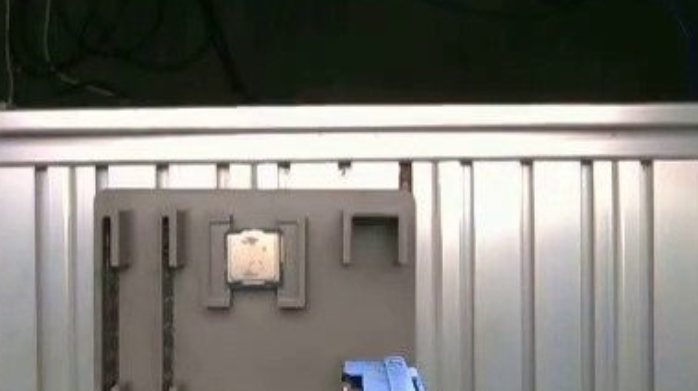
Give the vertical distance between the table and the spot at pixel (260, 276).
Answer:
22 mm
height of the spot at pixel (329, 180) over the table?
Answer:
0 mm
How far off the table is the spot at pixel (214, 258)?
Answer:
19 mm
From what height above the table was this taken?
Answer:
477 mm
